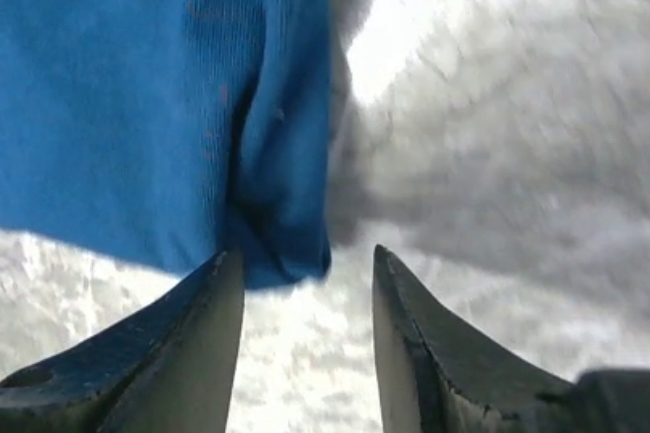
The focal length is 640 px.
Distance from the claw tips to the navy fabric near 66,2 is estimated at 8.1 centimeters.
